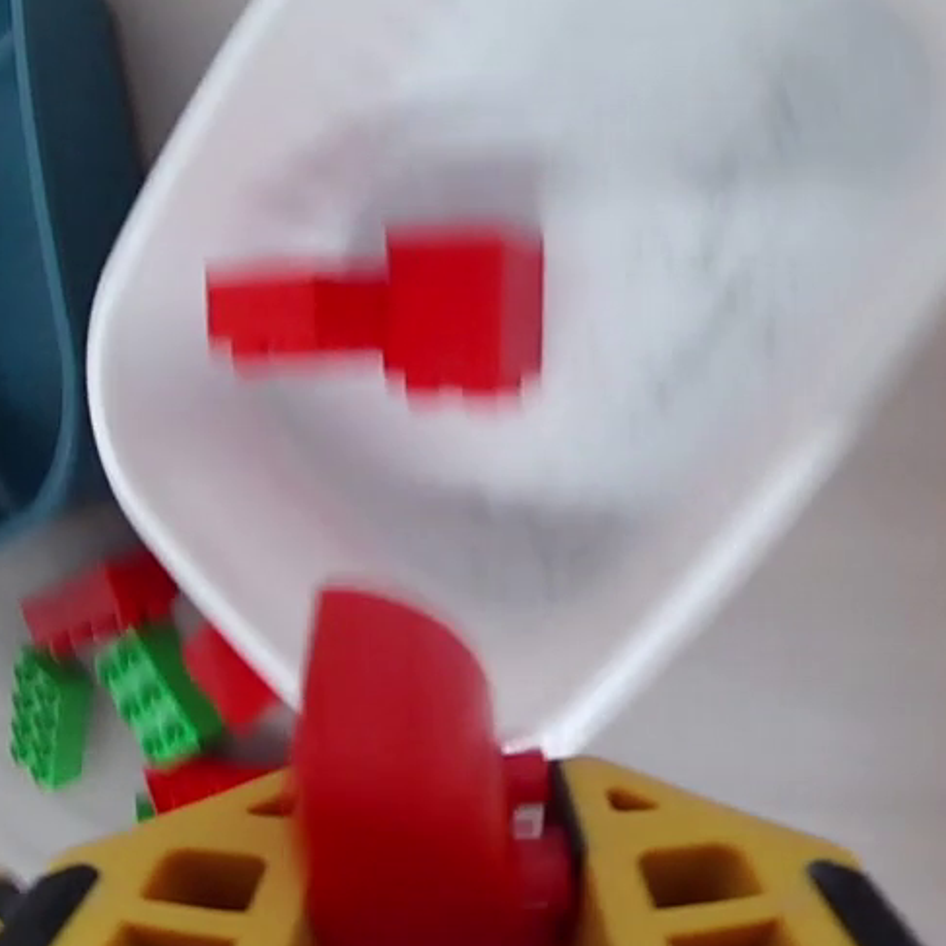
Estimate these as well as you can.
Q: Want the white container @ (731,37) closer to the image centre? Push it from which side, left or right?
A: right
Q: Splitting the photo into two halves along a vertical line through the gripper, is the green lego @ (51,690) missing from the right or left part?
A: right
